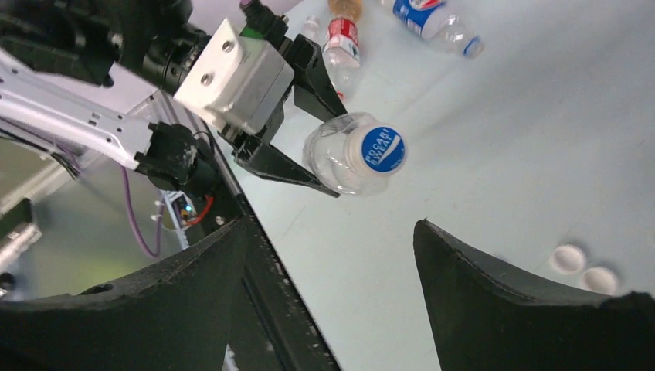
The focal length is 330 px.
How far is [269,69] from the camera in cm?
16.3

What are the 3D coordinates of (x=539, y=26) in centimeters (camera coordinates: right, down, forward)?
(32.8, -25.0, 51.6)

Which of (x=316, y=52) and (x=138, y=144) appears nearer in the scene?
(x=316, y=52)

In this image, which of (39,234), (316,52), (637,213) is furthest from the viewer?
(39,234)

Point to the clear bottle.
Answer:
[333,158]

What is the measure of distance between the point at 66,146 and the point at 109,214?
0.705 ft

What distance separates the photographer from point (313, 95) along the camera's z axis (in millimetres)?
252

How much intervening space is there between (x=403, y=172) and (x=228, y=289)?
15.59 inches

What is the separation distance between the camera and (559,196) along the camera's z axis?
1.351ft

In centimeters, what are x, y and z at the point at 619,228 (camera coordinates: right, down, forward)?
(33.4, 4.9, 38.0)

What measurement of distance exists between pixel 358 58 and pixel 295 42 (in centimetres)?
39.2

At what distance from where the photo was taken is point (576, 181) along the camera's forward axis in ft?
1.355

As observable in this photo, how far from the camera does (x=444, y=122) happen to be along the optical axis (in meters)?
0.500

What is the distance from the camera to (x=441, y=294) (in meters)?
0.110

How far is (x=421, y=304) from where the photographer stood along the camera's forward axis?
0.412 metres

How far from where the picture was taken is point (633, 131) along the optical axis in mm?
416

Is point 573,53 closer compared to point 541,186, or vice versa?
point 541,186

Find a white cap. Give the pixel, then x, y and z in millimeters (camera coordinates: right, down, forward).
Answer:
(570,259), at (275, 84, 377)

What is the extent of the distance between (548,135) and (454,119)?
0.124 metres
